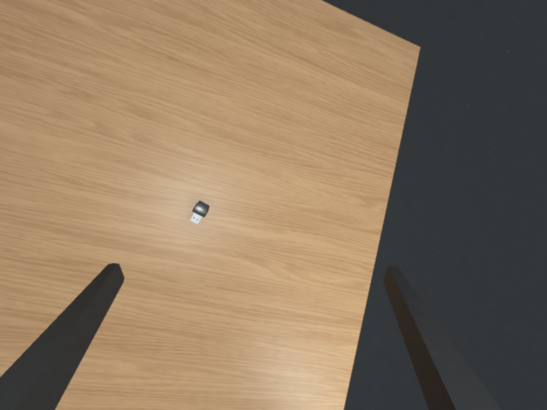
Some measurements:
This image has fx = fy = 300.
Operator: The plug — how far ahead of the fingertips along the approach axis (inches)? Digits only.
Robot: 9.2
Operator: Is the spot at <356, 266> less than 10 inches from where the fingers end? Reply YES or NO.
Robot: NO
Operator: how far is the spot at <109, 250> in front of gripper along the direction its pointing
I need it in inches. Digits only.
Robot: 7.5
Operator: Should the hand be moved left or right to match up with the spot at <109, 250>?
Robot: left
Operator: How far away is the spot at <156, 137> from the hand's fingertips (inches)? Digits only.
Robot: 12.7
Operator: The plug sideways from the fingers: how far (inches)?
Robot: left 3.6
